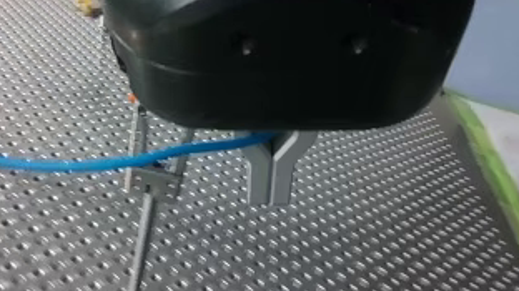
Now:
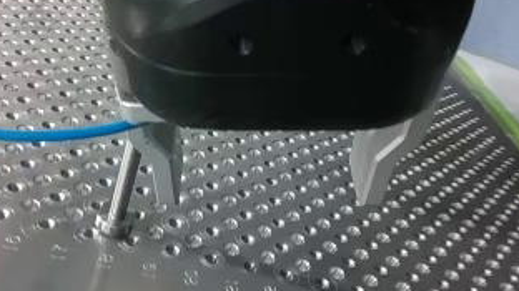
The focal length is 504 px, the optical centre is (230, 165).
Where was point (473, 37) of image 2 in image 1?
[507, 86]
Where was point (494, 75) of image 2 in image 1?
[514, 133]
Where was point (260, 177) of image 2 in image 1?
[251, 261]
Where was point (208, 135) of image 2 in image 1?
[215, 224]
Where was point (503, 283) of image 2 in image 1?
out of view
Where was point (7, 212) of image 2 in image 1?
out of view
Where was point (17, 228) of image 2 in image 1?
out of view
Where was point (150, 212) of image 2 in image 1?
out of view
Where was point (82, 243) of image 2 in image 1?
out of view
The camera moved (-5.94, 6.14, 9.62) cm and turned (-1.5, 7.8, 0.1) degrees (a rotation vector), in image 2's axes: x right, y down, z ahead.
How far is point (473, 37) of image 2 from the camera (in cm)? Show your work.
In image 1: (507, 86)
Lens distortion: small
Corrected for the turn = (507, 86) rotated by (1.5, -7.8, -0.1) degrees = (424, 77)
Disparity in x = 424 - 473 = -49 px
Pixels from centre = 424 - 230 = 194 px
Depth = (focal length · move right - pixels from centre · move ahead) / disparity = (504 · (-5.94) - 194 · 9.62) / (-49) = (-2993.76 - 1866.28) / (-49) = -4860.04 / (-49) = 99.2 cm
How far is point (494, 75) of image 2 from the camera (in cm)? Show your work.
In image 1: (514, 133)
Lens distortion: small
Corrected for the turn = (514, 133) rotated by (1.5, -7.8, -0.1) degrees = (430, 122)
Disparity in x = 430 - 494 = -64 px
Pixels from centre = 430 - 230 = 200 px
Depth = (focal length · move right - pixels from centre · move ahead) / disparity = (504 · (-5.94) - 200 · 9.62) / (-64) = (-2993.76 - 1924) / (-64) = -4917.76 / (-64) = 76.8 cm
